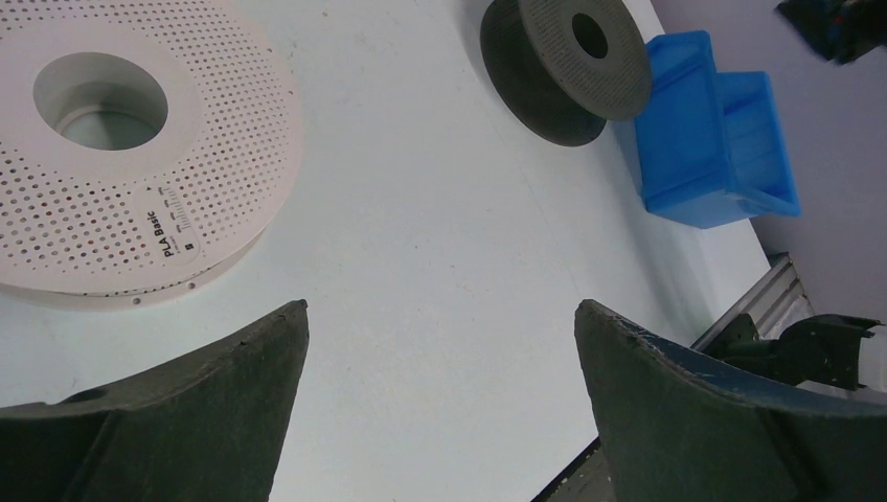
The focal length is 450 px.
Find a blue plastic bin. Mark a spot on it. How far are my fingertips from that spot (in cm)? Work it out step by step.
Where the fingertips would meet: pixel (441, 309), depth ≈ 14.9 cm
Blue plastic bin: pixel (715, 169), depth ≈ 49.0 cm
Ahead = object depth - fingertip depth = 49.0 - 14.9 = 34.1 cm
Right of the fingertips ≈ 29.7 cm
Down from the fingertips ≈ -10.9 cm
Distance = sqrt(ahead^2 + right^2 + down^2) = sqrt(34.1^2 + 29.7^2 + (-10.9)^2) = 46.5 cm
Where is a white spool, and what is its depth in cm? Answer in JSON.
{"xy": [134, 219], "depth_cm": 22.1}
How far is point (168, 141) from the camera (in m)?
0.238
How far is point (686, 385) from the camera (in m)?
0.080
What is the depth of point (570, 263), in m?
0.473
